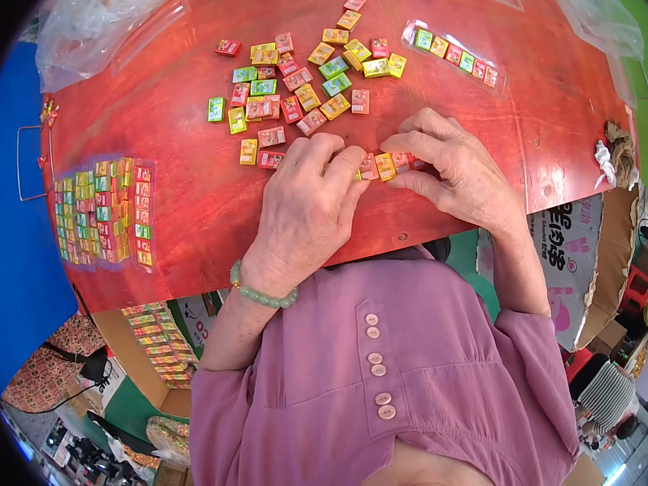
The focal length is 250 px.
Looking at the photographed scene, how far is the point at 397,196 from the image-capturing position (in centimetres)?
24.5

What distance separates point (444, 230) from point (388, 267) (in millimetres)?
77

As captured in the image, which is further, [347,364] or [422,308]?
[422,308]

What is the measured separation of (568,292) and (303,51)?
2.698ft

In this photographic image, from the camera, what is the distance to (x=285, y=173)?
0.190 meters

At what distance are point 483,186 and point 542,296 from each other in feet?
0.618

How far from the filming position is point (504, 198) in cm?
17.2

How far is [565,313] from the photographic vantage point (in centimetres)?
45.5

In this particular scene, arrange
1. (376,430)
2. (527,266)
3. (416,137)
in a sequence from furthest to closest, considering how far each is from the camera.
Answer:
(527,266), (416,137), (376,430)

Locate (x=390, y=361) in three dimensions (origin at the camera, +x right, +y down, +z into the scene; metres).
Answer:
(0.057, 0.105, 0.200)

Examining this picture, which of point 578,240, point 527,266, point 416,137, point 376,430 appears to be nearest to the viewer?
point 376,430

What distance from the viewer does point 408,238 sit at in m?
0.257

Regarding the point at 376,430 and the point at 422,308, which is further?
the point at 422,308

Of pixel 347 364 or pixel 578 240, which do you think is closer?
pixel 347 364

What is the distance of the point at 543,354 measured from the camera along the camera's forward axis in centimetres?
16.8

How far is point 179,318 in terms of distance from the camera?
18.02 inches

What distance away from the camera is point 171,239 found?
0.258 m

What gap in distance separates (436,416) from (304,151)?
0.231 metres

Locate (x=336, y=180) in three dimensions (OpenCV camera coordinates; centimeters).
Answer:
(0.9, -4.7, 18.3)

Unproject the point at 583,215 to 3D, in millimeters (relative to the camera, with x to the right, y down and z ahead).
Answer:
(622, -66, 355)

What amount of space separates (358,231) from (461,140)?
0.136m

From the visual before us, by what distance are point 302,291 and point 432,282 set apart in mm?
141

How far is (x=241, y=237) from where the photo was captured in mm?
258
